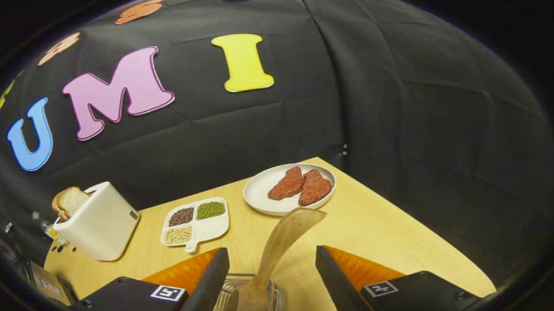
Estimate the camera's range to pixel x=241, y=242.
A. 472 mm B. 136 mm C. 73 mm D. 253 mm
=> D
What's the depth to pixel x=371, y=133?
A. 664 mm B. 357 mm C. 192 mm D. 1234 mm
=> A
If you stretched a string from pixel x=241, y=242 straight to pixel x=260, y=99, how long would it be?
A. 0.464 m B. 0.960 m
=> A
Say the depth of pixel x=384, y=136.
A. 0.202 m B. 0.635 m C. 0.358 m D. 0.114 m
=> B
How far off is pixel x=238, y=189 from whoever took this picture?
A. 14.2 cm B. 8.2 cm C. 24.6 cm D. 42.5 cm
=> D
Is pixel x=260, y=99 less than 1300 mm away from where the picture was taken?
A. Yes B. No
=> A
